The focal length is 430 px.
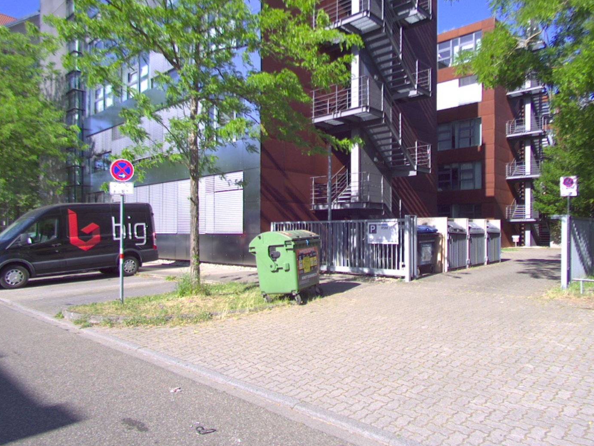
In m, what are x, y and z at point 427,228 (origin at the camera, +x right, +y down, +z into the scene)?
(3.93, 0.16, 12.60)

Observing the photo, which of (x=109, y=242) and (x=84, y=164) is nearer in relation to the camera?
(x=109, y=242)

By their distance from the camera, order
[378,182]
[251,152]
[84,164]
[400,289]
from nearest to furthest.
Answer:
[400,289] → [251,152] → [378,182] → [84,164]

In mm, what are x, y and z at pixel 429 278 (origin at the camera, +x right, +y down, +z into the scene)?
(3689, 1502, 11672)

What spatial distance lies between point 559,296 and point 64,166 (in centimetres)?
2661

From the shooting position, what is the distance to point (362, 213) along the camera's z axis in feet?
53.0

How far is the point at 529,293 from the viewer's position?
29.4 ft

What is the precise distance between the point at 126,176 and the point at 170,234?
1091cm

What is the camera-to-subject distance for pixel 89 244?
1421cm

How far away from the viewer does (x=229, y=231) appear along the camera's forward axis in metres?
16.2

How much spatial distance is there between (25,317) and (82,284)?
529 centimetres

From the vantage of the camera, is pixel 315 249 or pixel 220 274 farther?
pixel 220 274

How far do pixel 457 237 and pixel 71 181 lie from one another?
23094 millimetres

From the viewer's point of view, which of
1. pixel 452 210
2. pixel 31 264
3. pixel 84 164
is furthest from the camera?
pixel 452 210

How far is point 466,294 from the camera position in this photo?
8.96 m

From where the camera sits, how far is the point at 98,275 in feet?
54.0

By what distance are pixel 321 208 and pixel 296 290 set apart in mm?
8226

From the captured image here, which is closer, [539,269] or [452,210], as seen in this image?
[539,269]

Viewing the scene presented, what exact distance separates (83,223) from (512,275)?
13266 mm

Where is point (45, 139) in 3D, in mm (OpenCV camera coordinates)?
(-12901, -4156, 22864)

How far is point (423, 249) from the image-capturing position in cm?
1223

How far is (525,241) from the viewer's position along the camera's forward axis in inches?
1438

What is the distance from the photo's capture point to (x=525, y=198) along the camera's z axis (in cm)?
3659
